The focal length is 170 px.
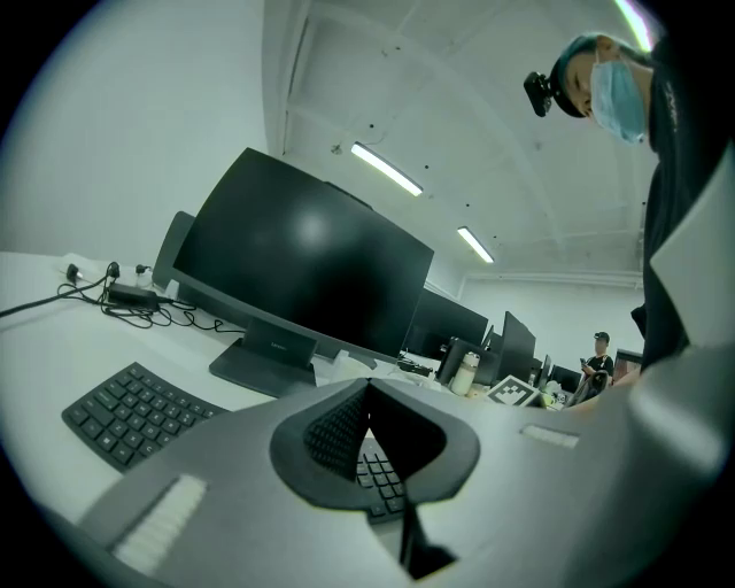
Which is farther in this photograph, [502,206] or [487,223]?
[487,223]

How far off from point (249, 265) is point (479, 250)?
12.235 ft

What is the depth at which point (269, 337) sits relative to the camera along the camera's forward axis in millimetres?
358

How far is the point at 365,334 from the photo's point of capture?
14.57 inches

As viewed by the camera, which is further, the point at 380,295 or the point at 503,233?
the point at 503,233

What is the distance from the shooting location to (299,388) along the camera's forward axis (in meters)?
0.31

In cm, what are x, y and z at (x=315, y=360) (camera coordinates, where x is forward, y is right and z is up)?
(49.9, -15.8, -20.8)

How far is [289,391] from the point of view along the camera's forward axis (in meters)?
0.29

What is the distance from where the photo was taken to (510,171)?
178.5 cm

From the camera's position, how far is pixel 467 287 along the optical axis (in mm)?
4322

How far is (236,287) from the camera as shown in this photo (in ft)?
0.90

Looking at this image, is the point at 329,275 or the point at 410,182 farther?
the point at 410,182

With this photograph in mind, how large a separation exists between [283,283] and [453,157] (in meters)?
3.06

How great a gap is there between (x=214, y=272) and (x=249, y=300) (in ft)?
0.29

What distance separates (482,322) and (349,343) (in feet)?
3.53

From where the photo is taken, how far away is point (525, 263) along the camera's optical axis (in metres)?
3.34

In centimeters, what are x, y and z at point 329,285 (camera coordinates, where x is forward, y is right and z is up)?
(34.1, -7.6, 1.4)

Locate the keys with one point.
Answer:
(130, 407)
